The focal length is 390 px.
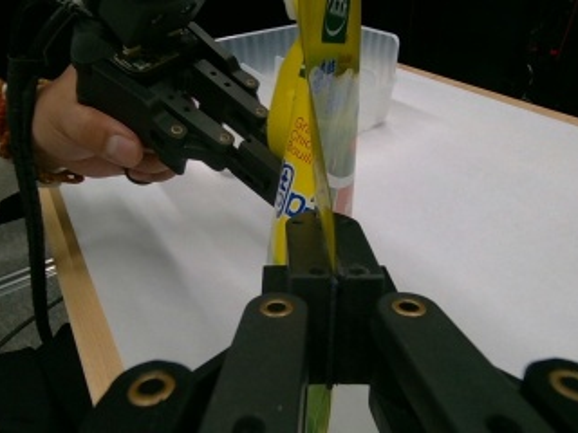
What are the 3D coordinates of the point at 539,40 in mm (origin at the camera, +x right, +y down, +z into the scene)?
(1033, -728, 1614)

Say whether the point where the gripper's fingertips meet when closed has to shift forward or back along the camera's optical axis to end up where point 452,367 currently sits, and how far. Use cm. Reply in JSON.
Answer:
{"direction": "back", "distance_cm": 5.8}

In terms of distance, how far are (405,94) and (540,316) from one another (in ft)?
1.203

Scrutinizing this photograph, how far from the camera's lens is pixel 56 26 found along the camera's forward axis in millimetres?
203

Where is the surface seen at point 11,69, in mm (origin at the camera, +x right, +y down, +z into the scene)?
(-151, -80, 212)

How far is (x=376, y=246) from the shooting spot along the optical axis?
29.7cm

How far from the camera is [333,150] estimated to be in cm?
11.0

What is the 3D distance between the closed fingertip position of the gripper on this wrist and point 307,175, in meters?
0.024

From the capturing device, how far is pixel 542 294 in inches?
10.05

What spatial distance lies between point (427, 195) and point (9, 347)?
1.198 meters

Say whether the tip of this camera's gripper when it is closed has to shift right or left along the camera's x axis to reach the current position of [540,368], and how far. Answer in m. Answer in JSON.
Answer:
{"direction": "right", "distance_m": 0.027}

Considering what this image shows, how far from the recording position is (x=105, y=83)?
182 mm

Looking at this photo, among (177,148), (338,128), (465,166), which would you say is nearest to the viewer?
(338,128)

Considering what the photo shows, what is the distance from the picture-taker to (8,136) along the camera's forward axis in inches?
9.22

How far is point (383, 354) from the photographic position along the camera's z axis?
0.071 m

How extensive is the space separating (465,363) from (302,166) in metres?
0.085

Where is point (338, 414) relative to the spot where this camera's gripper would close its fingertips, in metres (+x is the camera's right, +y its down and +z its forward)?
(0.017, 0.095, 0.087)

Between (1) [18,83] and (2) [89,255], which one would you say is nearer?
(1) [18,83]

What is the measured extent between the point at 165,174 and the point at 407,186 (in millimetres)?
213

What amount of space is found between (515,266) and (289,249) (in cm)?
24.8

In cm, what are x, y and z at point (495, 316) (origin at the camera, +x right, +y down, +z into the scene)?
(12.8, 6.2, 24.3)

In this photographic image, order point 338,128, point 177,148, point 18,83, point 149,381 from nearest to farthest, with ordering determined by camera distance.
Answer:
point 149,381, point 338,128, point 177,148, point 18,83

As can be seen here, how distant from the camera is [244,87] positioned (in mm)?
217

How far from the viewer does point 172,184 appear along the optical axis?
14.56 inches

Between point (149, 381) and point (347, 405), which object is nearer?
point (149, 381)

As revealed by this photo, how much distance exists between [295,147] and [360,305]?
69 mm

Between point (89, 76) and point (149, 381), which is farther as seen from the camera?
point (89, 76)
